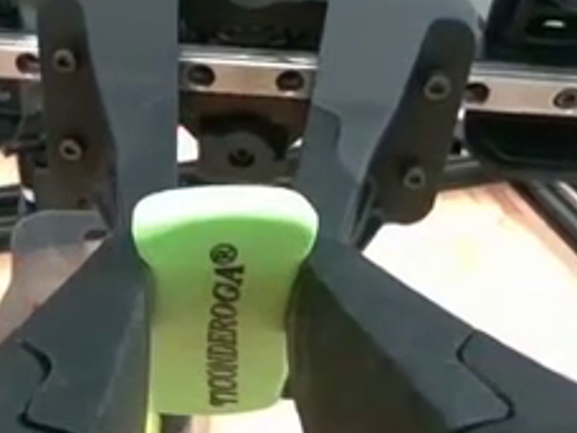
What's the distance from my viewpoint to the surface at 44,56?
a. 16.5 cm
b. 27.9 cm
a. 16.5 cm
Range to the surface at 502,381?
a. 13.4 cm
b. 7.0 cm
b. 7.0 cm
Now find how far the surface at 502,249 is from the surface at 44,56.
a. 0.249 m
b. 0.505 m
b. 0.505 m
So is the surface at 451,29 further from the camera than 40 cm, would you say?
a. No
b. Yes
a. No
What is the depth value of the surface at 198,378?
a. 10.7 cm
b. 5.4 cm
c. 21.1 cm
a. 10.7 cm
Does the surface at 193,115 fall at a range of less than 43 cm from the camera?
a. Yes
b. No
a. Yes
